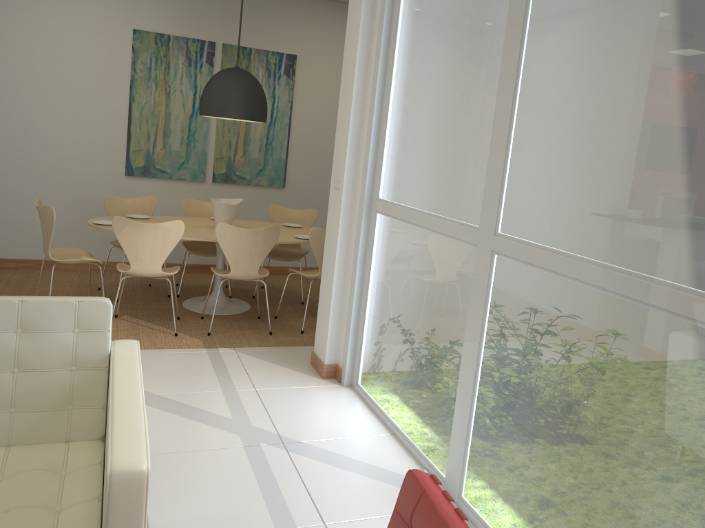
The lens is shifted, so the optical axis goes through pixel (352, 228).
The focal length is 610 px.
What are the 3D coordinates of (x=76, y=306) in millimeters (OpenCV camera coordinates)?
(-992, 282, 2192)

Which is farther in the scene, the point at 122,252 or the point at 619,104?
the point at 122,252

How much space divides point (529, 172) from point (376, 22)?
185 cm

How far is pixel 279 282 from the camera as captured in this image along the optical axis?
683 cm

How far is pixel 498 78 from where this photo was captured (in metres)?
2.67

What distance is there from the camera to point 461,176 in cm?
292

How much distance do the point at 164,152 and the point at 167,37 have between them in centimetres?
120

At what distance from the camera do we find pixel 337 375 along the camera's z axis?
4.12m

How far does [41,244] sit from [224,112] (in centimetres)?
264

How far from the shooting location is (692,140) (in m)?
1.76

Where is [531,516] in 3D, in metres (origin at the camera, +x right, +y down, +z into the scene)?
(0.68, 1.10, 2.33)

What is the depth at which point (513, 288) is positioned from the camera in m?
2.50

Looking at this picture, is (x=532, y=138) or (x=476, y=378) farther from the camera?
(x=476, y=378)

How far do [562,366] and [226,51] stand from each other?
5404 millimetres

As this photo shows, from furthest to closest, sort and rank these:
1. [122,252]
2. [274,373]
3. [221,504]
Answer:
[122,252] > [274,373] > [221,504]

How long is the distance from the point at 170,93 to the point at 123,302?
232 cm

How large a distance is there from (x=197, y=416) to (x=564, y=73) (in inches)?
101

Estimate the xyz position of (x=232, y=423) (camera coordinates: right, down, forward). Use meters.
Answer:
(-0.66, 1.08, 3.35)

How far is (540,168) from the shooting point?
7.82ft

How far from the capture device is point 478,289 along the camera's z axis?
2.71 meters

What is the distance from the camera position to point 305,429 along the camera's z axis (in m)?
3.38

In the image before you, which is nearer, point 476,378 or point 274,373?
point 476,378

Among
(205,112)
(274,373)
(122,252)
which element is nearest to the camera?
(274,373)
